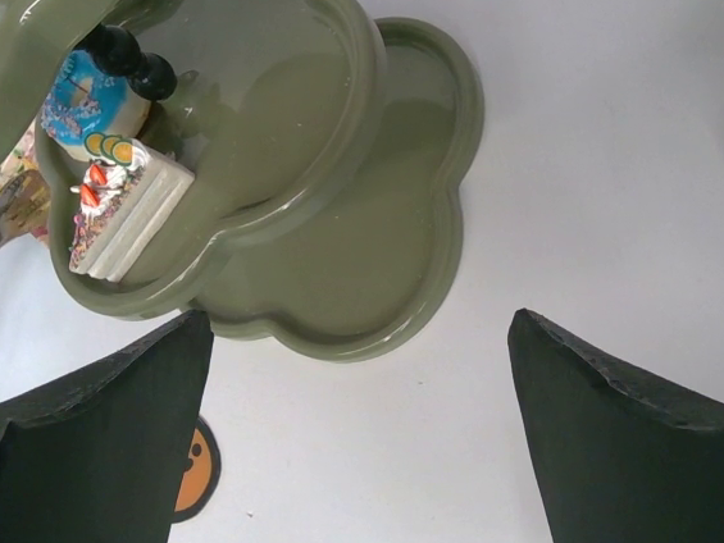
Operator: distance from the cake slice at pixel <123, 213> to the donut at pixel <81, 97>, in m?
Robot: Around 0.078 meters.
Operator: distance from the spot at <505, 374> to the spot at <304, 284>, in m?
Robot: Around 0.151 meters.
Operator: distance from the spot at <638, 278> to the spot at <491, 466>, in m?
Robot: Around 0.133 meters.
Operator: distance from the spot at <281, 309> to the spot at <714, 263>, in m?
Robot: Around 0.267 meters.
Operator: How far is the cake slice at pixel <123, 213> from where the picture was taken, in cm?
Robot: 27.0 centimeters or so.
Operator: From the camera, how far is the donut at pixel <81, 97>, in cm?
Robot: 29.5 centimeters.
